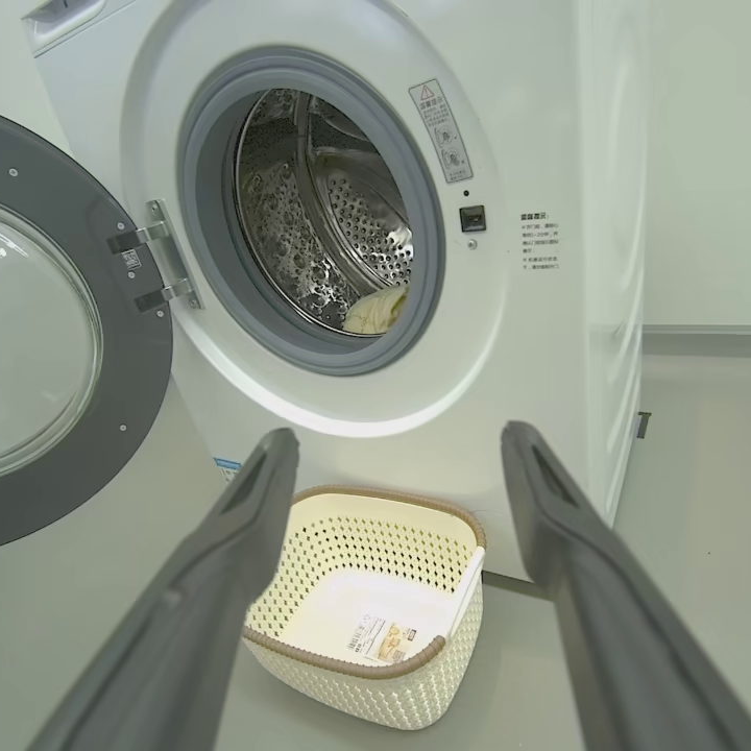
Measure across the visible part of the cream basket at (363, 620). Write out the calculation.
True size ≈ 23.5 cm
Edge pixels: (330, 705), (414, 497)
Size in the image = √((414 - 330)² + (705 - 497)²) = 224 px
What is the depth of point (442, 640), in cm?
44.8
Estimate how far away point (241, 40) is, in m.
0.449
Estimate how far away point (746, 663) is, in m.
0.514
